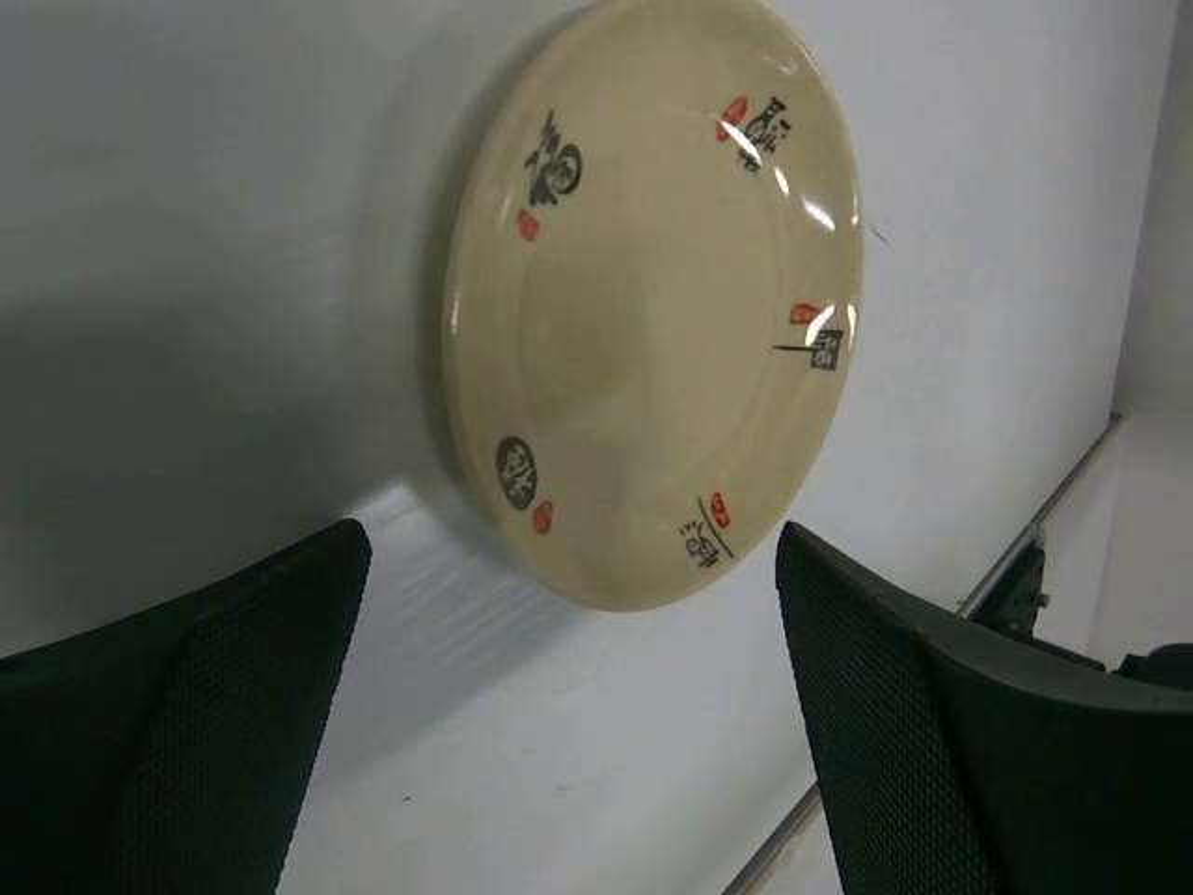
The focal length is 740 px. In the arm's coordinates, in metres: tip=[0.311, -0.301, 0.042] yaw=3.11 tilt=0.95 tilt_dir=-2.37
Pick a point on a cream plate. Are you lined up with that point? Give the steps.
Cream plate: at (657, 269)
Spot straight below the gripper: (501, 509)
Offset right in the picture ~ 0.055 m
Offset up in the picture ~ 0.052 m
Picture right, in the arm's axes = (cos(yaw), sin(yaw)) = (cos(3.11), sin(3.11)) = (-1.000, 0.032)
Picture up, in the arm's axes = (-sin(yaw), cos(yaw)) = (-0.032, -1.000)
Move = offset right * picture right + offset up * picture up = 0.055 * (-1.000, 0.032) + 0.052 * (-0.032, -1.000) = (-0.057, -0.050) m
Goal = tip + move = (0.311, -0.301) + (-0.057, -0.050) = (0.254, -0.351) m
Length of the move = sqrt((-0.057)**2 + (-0.050)**2) = 0.076 m
Lined up (within 0.02 m)? 0.076 >= 0.02, so no
